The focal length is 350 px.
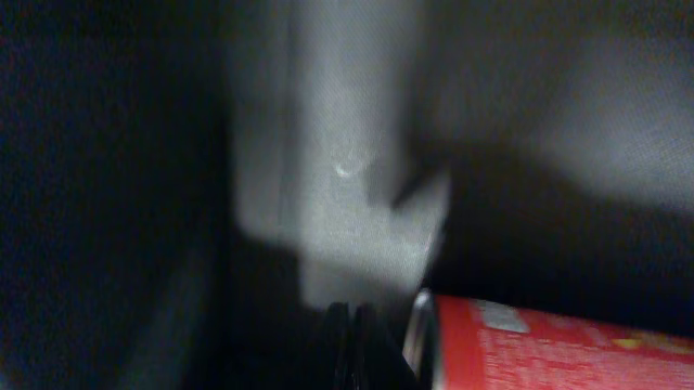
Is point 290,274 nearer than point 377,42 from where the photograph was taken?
No

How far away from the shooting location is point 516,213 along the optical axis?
0.349 feet

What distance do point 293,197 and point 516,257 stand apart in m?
0.074

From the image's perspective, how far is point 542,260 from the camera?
0.112 metres

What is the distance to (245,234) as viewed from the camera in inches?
4.87

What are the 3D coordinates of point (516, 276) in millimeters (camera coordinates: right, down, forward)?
(55, 27, 116)

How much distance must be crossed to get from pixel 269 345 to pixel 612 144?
0.455 ft

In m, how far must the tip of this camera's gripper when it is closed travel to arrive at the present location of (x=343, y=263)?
0.030

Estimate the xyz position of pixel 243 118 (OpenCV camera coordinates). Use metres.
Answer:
(-0.032, -0.023, 0.105)

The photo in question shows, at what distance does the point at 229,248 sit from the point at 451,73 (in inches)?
3.69

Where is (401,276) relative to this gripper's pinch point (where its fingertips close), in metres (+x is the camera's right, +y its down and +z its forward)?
(0.019, -0.006, 0.027)

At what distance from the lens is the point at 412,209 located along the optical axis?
0.363 ft

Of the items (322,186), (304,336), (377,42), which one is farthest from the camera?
(304,336)

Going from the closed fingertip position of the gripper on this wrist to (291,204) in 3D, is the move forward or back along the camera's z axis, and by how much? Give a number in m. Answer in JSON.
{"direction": "forward", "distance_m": 0.020}

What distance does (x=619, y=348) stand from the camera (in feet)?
0.266

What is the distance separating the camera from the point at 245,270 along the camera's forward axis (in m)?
0.130

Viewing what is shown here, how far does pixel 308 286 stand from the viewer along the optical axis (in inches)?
5.10

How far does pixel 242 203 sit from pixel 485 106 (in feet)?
0.265

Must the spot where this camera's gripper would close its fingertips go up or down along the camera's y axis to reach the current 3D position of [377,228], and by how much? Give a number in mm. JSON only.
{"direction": "up", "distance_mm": 23}

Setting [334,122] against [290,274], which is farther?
[290,274]

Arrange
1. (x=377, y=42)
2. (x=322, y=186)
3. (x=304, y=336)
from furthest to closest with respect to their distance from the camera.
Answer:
(x=304, y=336) > (x=322, y=186) > (x=377, y=42)

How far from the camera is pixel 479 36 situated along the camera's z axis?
0.287ft

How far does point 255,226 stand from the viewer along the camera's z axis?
12.2 centimetres

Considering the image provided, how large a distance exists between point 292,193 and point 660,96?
103 mm

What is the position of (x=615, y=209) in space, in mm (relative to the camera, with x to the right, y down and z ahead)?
(77, 4, 102)

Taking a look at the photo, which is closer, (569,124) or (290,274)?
(569,124)

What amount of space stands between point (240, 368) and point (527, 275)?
0.121 meters
